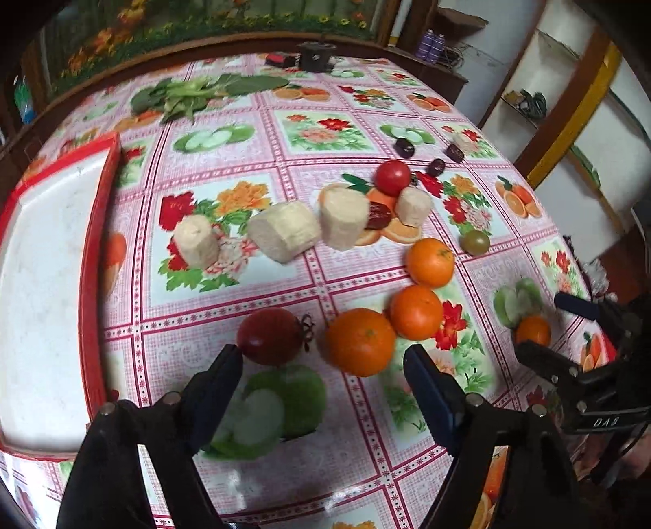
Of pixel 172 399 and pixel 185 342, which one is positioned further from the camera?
pixel 185 342

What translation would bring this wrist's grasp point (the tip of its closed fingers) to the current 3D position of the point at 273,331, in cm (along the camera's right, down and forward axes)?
(-2.2, -1.1, -1.9)

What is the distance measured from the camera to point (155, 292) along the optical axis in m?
0.134

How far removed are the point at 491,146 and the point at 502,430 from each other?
0.430 meters

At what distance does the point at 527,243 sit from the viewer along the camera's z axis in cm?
21.8

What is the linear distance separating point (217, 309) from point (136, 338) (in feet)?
0.190

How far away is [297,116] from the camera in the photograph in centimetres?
24.8

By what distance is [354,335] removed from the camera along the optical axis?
0.115 meters

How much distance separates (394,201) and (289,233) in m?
0.115

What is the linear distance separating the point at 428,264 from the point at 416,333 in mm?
46

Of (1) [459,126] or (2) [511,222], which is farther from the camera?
(1) [459,126]

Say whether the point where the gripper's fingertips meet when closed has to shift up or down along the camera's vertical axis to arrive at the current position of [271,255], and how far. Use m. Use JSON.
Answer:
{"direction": "up", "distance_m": 0.050}

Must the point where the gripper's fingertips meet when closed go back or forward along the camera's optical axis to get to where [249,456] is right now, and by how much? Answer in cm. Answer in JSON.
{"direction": "back", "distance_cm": 2.7}

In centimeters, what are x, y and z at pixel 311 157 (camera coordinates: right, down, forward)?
(-1.0, -11.4, 21.2)

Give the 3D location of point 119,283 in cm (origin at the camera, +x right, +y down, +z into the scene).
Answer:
(-13.9, 0.2, 13.0)

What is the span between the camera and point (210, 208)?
0.553 feet

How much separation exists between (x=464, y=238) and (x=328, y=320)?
140 mm

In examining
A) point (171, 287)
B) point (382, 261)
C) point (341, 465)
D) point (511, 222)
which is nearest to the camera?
point (341, 465)

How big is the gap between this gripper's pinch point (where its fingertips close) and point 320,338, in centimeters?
1.1

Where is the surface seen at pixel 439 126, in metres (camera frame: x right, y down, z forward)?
(0.184, -0.242, 0.307)

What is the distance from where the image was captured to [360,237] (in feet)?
0.588

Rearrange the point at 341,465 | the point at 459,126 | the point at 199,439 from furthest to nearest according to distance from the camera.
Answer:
1. the point at 459,126
2. the point at 341,465
3. the point at 199,439

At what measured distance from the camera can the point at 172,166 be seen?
0.183 metres

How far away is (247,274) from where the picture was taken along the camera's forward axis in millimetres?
151

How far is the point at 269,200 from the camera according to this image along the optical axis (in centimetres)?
18.1

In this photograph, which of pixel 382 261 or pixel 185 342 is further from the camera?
pixel 382 261

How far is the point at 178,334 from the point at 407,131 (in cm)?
34.4
